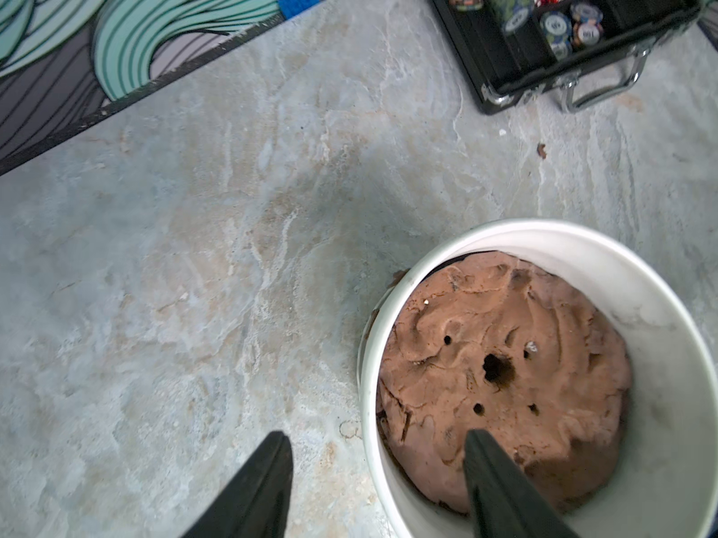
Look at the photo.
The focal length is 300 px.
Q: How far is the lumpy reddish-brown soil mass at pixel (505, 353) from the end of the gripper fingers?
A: 15.2 centimeters
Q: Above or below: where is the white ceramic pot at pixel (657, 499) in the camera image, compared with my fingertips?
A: below
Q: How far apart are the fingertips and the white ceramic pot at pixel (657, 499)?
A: 20.6 centimeters
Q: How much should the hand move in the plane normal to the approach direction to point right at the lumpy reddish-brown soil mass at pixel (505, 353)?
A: 9.1 centimeters right, 6.0 centimeters down
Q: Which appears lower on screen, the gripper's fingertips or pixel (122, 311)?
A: the gripper's fingertips
